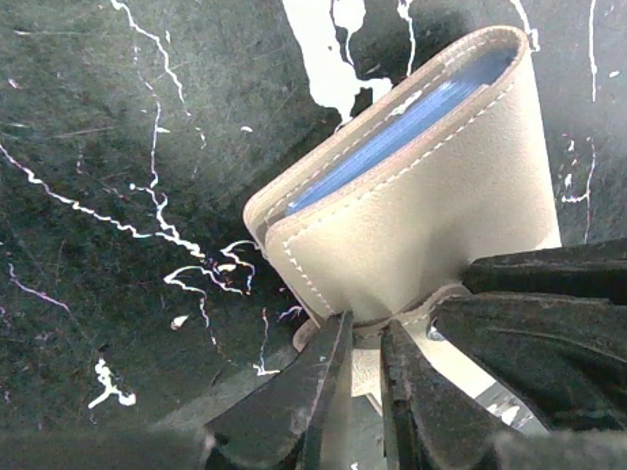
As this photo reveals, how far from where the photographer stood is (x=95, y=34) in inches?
3.79

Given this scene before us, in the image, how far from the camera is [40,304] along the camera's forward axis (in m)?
0.112

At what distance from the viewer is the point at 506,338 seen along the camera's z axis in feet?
0.392

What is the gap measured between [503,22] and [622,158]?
0.316ft

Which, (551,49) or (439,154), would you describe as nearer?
(439,154)

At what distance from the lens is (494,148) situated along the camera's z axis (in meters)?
0.130

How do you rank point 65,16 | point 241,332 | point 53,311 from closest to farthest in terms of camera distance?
1. point 65,16
2. point 53,311
3. point 241,332

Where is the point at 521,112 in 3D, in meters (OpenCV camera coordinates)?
(0.047, -0.028, 0.129)

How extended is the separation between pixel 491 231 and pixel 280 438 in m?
0.093

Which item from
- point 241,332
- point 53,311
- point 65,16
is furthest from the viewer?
point 241,332

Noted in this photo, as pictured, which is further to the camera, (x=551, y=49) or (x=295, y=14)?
(x=551, y=49)

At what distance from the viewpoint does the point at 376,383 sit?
16.6cm

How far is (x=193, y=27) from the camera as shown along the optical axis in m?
0.104

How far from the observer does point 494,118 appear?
0.411 ft

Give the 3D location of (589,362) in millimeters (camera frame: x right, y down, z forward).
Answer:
(52, 24, 105)

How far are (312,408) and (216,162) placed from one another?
55mm

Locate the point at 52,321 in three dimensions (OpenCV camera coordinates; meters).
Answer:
(-0.049, 0.016, 0.114)

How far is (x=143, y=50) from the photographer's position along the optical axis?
10.1 cm

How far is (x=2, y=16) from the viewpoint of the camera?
0.089m

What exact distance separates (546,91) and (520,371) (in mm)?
85

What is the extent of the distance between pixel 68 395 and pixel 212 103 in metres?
0.066

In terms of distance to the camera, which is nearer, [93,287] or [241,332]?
[93,287]
